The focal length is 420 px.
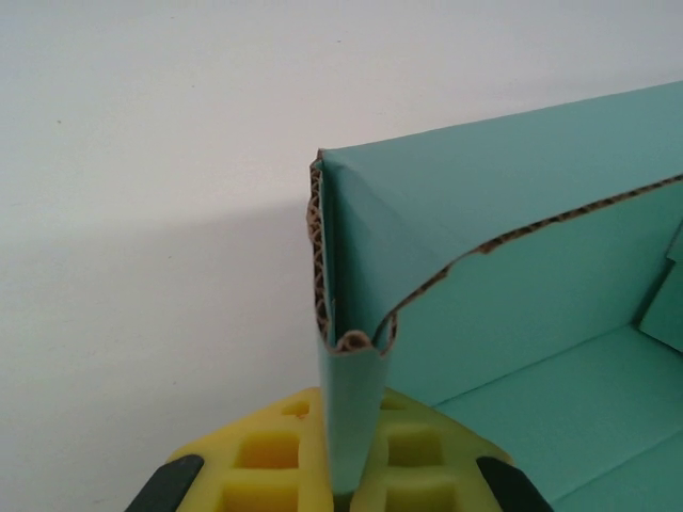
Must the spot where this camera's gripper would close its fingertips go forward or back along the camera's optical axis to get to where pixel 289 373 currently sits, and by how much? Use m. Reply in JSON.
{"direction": "forward", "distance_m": 0.060}

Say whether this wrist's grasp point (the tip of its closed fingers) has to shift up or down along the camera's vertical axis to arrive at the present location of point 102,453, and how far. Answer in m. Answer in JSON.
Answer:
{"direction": "down", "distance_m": 0.029}

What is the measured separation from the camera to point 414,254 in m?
0.064

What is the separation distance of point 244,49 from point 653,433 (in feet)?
1.036

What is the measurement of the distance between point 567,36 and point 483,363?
0.334 m

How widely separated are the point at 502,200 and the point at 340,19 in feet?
1.071

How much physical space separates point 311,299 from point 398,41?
0.245 m

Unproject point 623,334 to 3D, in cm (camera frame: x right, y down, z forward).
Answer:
(11.6, 3.2, 16.9)

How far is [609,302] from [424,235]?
0.426ft

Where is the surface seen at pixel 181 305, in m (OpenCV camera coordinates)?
(-0.063, 0.020, 0.168)

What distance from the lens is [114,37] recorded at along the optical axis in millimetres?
300

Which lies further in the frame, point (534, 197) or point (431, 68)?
point (431, 68)

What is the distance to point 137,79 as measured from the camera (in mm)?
268

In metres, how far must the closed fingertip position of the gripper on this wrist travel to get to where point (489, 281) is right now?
0.061

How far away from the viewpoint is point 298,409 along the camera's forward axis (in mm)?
81

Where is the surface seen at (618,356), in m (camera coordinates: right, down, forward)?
(0.110, 0.039, 0.162)

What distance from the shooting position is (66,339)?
0.511 ft

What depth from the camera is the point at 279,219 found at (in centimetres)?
20.0

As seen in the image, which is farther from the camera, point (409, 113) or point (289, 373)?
point (409, 113)

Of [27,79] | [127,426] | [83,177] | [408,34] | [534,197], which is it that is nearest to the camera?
[534,197]

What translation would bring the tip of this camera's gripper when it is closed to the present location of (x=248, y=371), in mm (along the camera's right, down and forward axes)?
(-35, 8, 59)

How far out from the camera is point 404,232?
6.8 cm

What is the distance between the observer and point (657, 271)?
6.17 inches

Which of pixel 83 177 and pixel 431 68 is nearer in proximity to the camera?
pixel 83 177

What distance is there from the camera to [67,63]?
10.81 inches

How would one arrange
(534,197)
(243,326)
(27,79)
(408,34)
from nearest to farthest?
(534,197), (243,326), (27,79), (408,34)

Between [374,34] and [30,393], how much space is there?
1.048 ft
